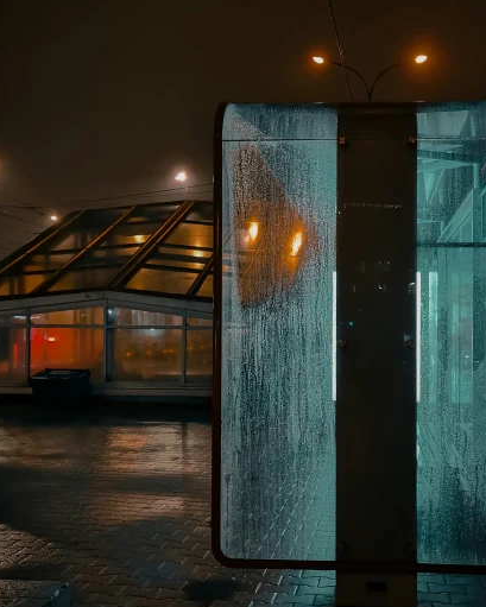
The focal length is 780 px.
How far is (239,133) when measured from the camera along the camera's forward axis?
4.79 meters

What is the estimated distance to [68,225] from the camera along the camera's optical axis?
25.4 metres

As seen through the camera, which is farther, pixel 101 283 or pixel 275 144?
pixel 101 283

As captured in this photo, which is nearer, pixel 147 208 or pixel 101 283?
pixel 101 283

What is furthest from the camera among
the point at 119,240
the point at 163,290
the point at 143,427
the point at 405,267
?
the point at 119,240

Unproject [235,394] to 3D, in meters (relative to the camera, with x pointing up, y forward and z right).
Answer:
(-0.55, 4.79, -0.04)

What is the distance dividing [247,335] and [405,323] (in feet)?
3.14

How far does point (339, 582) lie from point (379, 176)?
2.61m

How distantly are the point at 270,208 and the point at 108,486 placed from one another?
561 centimetres

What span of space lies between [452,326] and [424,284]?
29 cm

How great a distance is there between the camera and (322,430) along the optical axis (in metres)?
4.80

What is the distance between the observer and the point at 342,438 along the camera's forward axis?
476 cm

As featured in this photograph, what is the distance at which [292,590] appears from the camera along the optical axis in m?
5.59

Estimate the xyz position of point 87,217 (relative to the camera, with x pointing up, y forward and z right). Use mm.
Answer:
(2851, 25986, -5179)

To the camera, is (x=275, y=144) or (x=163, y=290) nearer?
(x=275, y=144)

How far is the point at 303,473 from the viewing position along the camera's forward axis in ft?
15.6

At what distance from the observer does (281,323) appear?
4.79 m

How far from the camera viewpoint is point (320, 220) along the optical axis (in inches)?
189

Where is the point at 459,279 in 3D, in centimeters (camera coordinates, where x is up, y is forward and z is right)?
(14, 463, 129)

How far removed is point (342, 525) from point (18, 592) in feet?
6.57

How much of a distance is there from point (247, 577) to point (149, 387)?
1367 centimetres

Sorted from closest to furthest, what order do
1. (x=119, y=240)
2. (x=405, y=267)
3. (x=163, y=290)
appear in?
(x=405, y=267) → (x=163, y=290) → (x=119, y=240)

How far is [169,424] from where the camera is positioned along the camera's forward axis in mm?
15472
